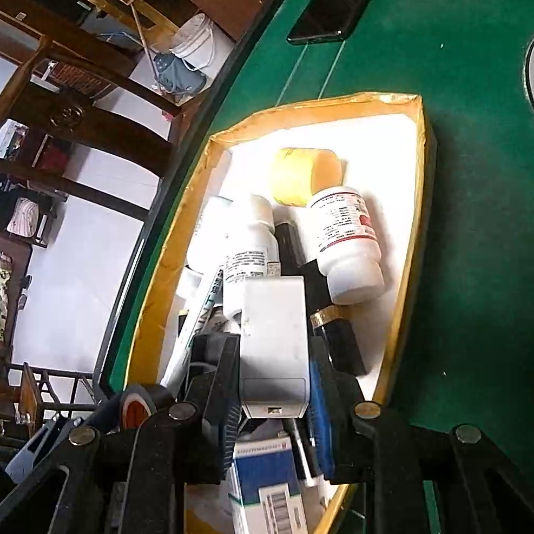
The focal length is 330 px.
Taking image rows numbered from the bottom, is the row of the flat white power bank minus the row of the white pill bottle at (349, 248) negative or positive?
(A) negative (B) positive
(A) negative

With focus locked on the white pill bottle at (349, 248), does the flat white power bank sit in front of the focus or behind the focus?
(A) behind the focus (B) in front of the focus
(B) in front of the focus

